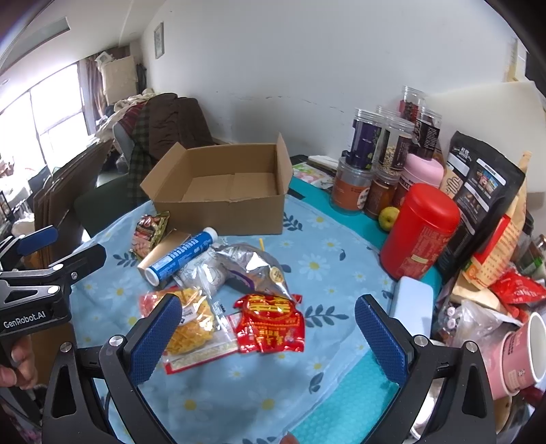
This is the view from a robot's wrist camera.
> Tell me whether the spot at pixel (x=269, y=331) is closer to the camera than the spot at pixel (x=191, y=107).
Yes
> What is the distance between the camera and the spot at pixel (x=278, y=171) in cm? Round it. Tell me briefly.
Somewhere near 44 centimetres.
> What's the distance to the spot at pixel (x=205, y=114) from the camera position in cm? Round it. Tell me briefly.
About 114 centimetres.
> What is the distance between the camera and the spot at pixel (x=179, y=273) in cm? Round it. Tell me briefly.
Looks like 30 centimetres.
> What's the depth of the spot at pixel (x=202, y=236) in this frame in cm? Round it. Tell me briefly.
The depth is 34 centimetres.
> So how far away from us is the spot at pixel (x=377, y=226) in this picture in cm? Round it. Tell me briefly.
The camera is 42 centimetres from the spot at pixel (x=377, y=226).
